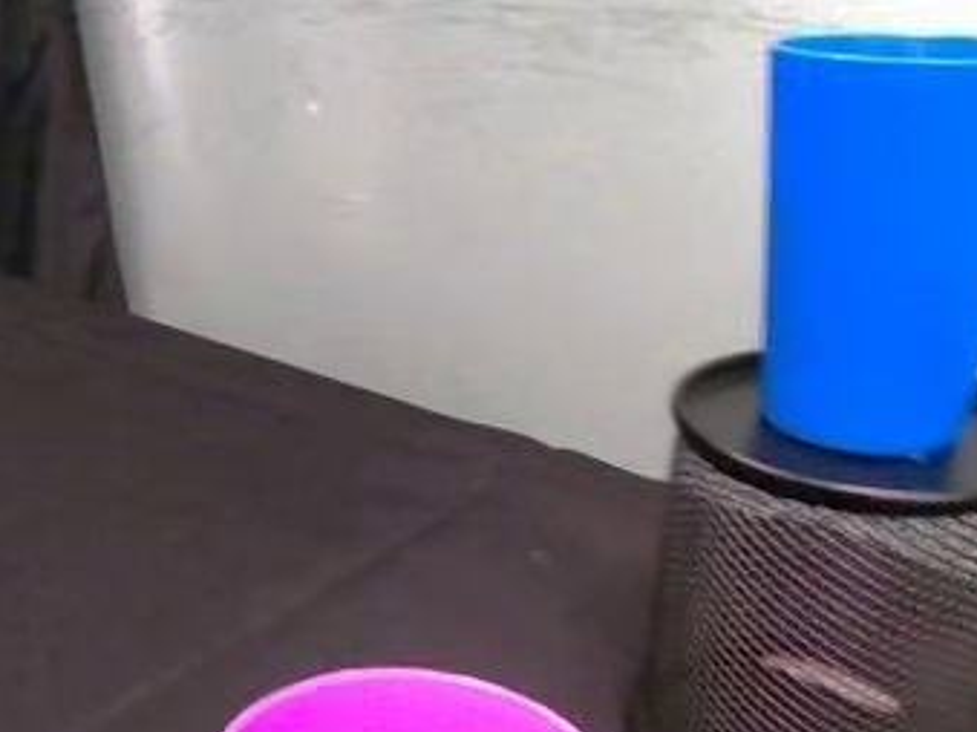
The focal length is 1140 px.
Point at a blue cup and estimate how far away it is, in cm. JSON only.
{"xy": [917, 148], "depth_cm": 21.2}
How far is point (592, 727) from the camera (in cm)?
31.0
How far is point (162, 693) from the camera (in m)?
0.328
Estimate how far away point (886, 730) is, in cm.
25.1
